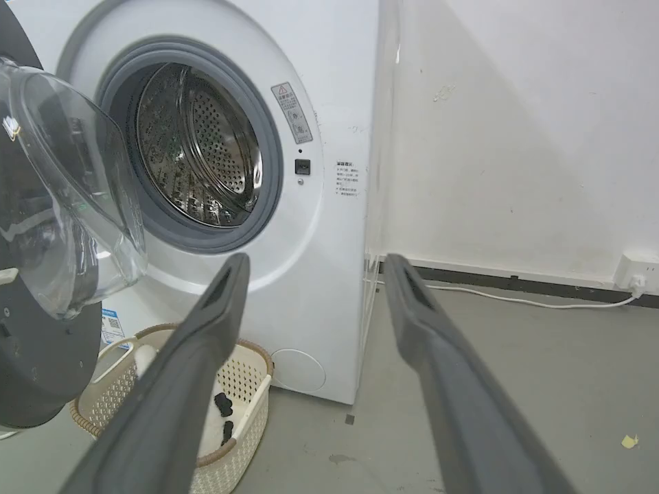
Estimate the distance between the camera and the machine at (x=309, y=226). Use m.
0.511 m

Check if point (x=163, y=233) is closer to camera than point (x=575, y=44). Write 1 for yes and 0 for no.
1

How much distance lies between the machine at (x=309, y=226) and point (x=163, y=233), point to point in m?
0.290 m

i need the depth for point (x=276, y=163)
Use m.
0.482 m

Which one is less deep in the scene, point (x=141, y=53) or point (x=40, y=429)?
point (x=141, y=53)

